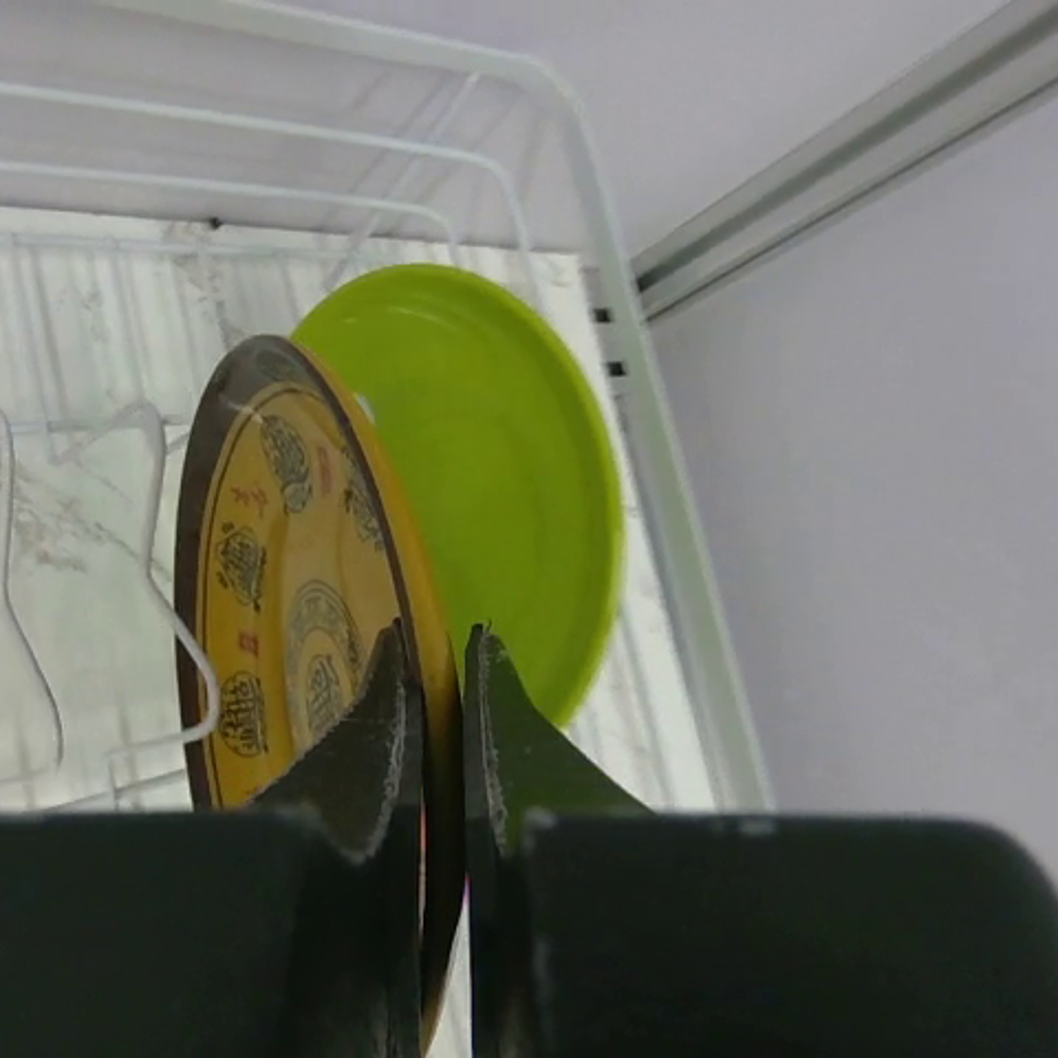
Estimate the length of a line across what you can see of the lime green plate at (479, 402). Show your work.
Real size ~ 12.1 cm
Opposite edges: (392, 268), (598, 663)
Size in the image = sqrt((598 - 392)**2 + (663 - 268)**2) = 445 px
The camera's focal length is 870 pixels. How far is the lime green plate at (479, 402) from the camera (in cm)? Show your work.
Depth = focal length * real size / size in the image = 870 * 12.1 / 445 = 23.7 cm
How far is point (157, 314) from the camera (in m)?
0.304
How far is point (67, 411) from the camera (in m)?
0.281
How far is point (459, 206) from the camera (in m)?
0.357
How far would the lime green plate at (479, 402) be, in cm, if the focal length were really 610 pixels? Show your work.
Depth = focal length * real size / size in the image = 610 * 12.1 / 445 = 16.6 cm
